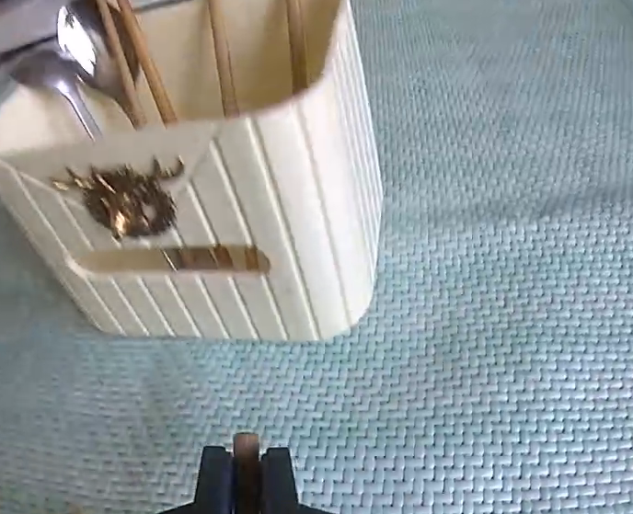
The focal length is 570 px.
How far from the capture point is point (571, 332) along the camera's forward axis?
0.244m

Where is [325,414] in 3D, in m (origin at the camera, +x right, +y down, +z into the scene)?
(0.005, 0.068, 0.239)

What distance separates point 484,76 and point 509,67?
2.6 cm

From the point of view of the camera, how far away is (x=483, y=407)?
0.227 m

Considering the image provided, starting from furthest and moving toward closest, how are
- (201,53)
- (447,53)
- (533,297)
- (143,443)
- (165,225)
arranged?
(447,53), (201,53), (533,297), (143,443), (165,225)

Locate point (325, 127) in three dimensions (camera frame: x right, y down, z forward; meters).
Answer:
(0.004, -0.045, 0.194)

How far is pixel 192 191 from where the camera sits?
0.203 meters

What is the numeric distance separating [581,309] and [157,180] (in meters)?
0.199

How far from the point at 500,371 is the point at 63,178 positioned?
20.0 cm

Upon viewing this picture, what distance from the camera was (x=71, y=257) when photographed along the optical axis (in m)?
0.246

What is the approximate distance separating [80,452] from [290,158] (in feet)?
0.574

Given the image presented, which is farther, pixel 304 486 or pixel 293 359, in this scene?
pixel 293 359

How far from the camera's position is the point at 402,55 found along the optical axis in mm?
440

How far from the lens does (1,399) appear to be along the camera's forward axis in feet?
0.905

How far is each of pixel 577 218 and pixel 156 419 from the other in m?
0.241

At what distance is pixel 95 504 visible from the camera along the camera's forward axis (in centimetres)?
22.5

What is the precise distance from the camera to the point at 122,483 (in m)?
0.230

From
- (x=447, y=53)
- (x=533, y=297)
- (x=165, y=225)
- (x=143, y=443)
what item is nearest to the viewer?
(x=165, y=225)

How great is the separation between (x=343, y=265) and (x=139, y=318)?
0.110 meters

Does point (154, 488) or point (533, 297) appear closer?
point (154, 488)

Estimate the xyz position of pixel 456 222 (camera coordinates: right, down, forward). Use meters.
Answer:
(0.077, -0.020, 0.302)

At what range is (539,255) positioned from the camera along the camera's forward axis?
0.904ft

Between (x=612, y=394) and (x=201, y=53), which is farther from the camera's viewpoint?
(x=201, y=53)
